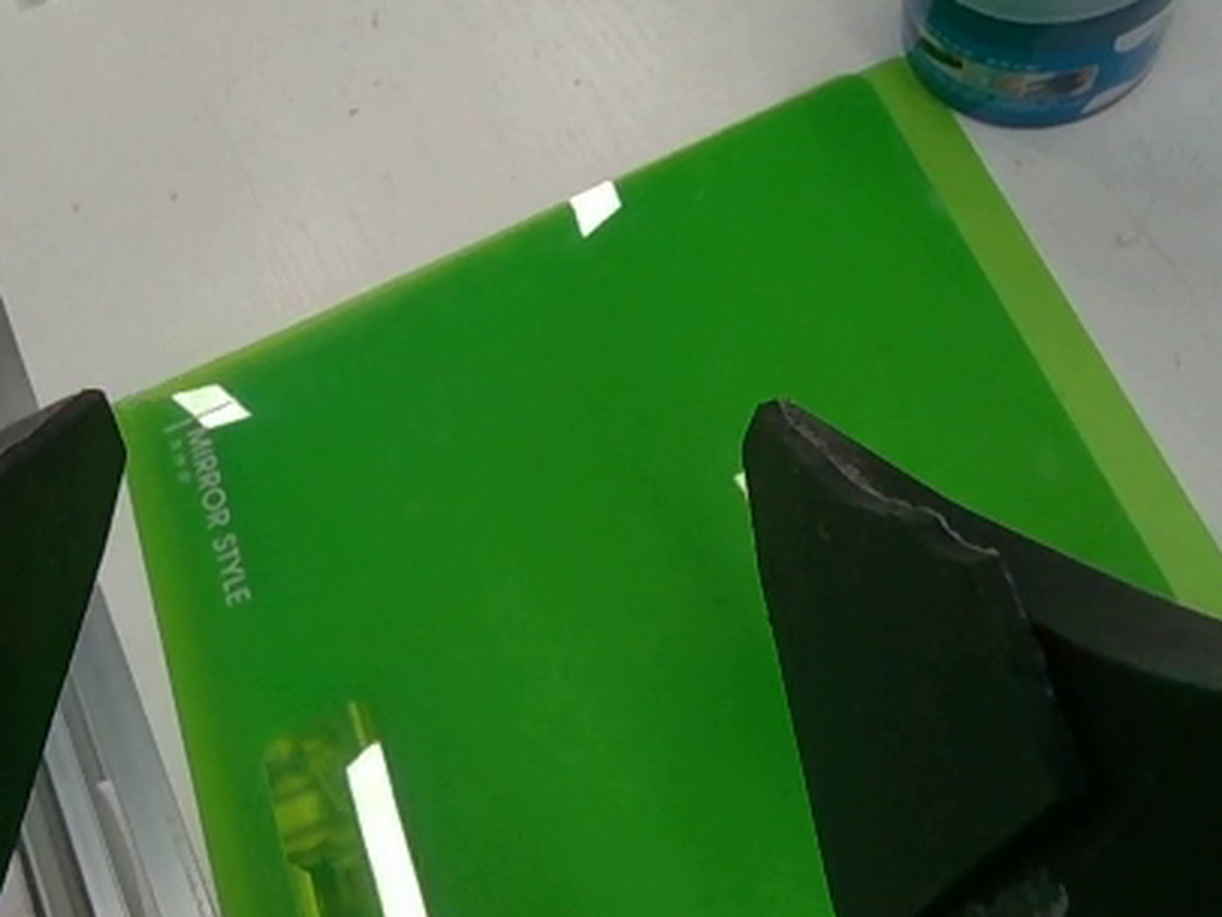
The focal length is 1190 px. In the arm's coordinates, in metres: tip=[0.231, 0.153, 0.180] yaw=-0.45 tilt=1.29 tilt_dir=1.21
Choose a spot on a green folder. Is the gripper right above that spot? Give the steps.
Green folder: at (442, 520)
Where the gripper would land: (644, 601)
Gap right in the image ≈ -0.053 m
Gap up in the image ≈ 0.023 m
Image right, in the arm's axes = (cos(yaw), sin(yaw)) = (cos(-0.45), sin(-0.45)) = (0.900, -0.435)
Image up, in the arm's axes = (-sin(yaw), cos(yaw)) = (0.435, 0.900)
Move = gap right × image right + gap up × image up = -0.053 × (0.900, -0.435) + 0.023 × (0.435, 0.900) = (-0.038, 0.044) m
Target = tip + move = (0.231, 0.153) + (-0.038, 0.044) = (0.193, 0.197) m
Length of the move = √((-0.038)² + 0.044²) = 0.058 m
Lined up (within 0.02 m)? 0.058 ≥ 0.02, so no
